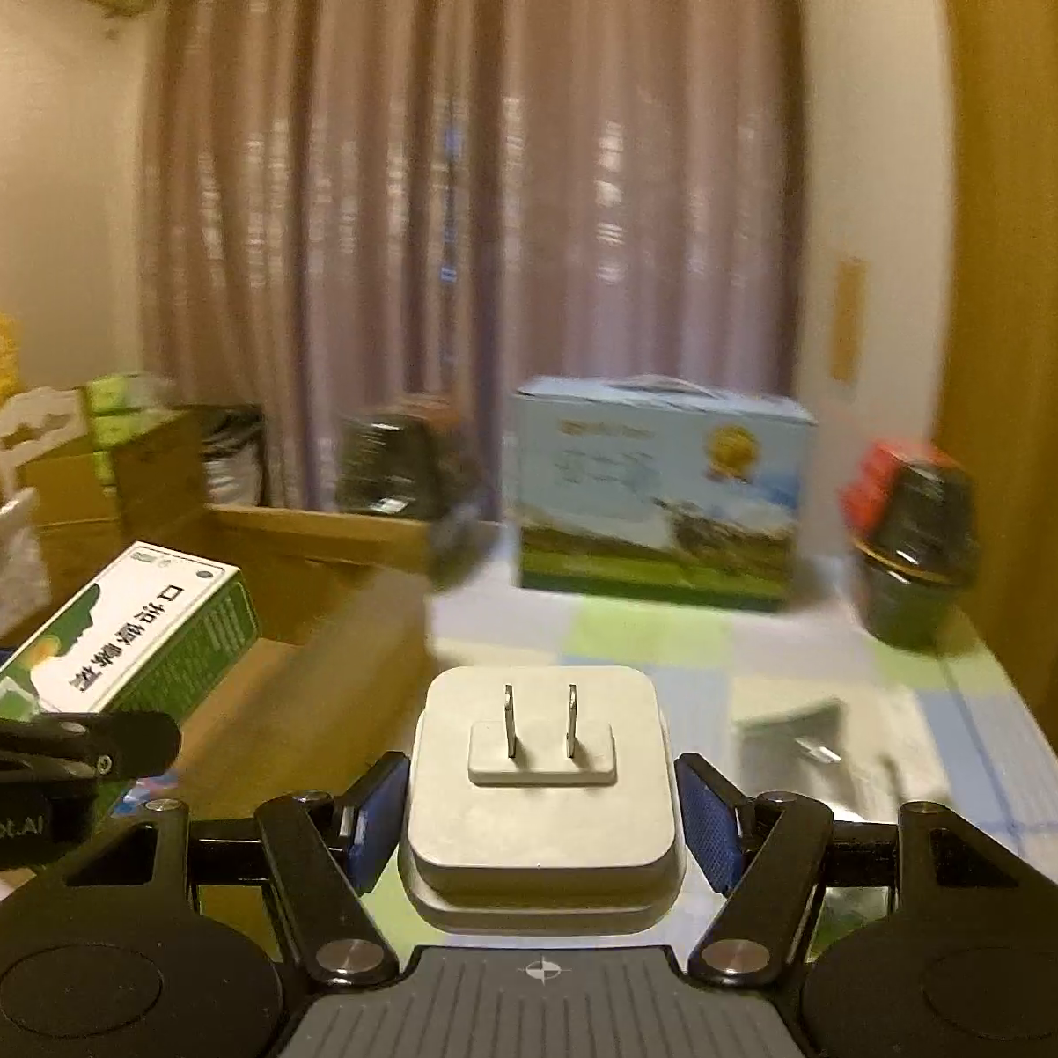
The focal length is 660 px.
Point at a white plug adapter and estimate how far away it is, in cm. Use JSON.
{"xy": [540, 802], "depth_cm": 11.9}
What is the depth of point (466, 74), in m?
1.158
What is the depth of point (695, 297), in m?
1.374
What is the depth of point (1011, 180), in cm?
50.1
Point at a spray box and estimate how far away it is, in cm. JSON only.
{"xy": [131, 635], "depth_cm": 16.7}
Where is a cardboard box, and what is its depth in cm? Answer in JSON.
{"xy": [316, 652], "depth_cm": 33.8}
